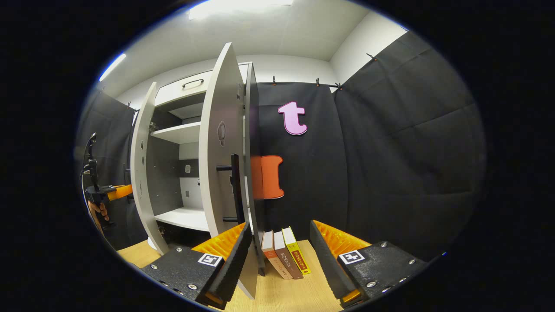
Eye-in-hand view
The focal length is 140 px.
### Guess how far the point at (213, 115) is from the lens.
19.6 cm

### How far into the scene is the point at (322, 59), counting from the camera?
184.6 cm

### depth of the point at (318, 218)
87.9 cm

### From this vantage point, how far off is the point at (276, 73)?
168.7 cm

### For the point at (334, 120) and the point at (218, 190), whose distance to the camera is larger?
the point at (334, 120)

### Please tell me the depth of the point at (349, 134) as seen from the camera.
95.1 cm

